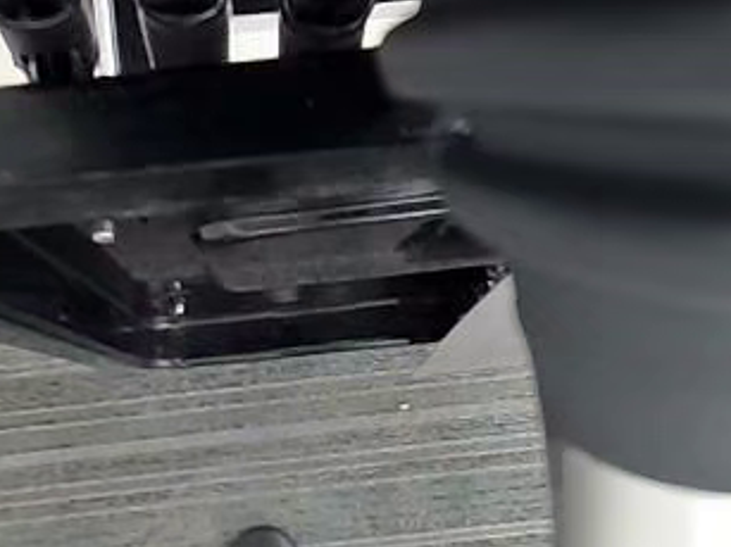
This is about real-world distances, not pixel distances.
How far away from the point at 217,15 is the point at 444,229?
7.1cm

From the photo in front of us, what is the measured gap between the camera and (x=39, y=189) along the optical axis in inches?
4.08

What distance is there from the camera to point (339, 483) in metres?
0.66

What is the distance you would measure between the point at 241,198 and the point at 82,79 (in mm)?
34

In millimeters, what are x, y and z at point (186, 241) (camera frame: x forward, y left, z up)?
(153, 38, 6)

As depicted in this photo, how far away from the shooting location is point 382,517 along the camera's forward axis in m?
0.66

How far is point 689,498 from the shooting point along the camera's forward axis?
0.215 ft

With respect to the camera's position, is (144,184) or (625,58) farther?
(144,184)

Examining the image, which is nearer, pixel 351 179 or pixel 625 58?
pixel 625 58

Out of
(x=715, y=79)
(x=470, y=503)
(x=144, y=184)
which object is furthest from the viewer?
(x=470, y=503)

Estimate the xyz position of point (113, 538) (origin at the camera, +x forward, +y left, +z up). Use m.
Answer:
(0.636, 0.231, -0.242)

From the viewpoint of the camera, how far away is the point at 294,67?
10.1cm

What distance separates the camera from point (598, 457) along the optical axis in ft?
0.22

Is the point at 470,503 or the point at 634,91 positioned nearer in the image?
the point at 634,91

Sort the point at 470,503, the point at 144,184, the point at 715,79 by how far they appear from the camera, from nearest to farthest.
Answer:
1. the point at 715,79
2. the point at 144,184
3. the point at 470,503

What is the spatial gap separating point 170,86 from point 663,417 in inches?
2.99

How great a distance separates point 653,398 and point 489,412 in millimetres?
641

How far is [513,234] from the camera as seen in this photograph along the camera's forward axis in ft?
0.19

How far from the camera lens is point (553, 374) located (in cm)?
6.6

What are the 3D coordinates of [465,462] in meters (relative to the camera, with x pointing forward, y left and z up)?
(0.674, -0.091, -0.176)

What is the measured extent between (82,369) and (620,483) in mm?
661

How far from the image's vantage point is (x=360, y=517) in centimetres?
65.7

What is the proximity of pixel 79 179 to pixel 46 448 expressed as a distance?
2.048 ft
